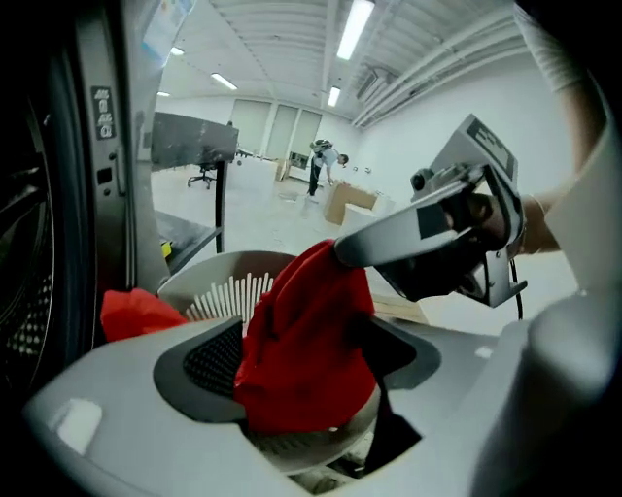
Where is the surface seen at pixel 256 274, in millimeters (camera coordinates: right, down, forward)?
(-117, 62, 317)

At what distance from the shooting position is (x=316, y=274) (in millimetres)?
112

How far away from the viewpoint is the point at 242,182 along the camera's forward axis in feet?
8.363

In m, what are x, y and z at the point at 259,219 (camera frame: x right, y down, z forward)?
(-0.599, -0.336, 1.764)

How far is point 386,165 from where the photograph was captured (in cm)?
235.7

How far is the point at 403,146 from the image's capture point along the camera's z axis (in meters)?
1.897

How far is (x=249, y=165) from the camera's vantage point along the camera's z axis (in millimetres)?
2422

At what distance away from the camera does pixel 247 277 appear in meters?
0.308

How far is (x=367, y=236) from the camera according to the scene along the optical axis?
0.275ft

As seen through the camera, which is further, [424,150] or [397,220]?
[424,150]

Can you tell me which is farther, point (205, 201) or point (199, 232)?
point (205, 201)

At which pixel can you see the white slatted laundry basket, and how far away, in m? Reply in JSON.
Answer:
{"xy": [222, 281], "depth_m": 0.268}

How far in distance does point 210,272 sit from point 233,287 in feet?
0.254

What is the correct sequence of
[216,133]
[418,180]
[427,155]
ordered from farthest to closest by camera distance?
1. [427,155]
2. [216,133]
3. [418,180]

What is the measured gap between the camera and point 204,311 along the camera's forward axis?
24.9 centimetres

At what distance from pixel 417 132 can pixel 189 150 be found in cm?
279.2

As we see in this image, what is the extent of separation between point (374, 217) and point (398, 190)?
0.658 m

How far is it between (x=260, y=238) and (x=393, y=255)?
4.829ft

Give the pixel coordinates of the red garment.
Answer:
[301, 340]
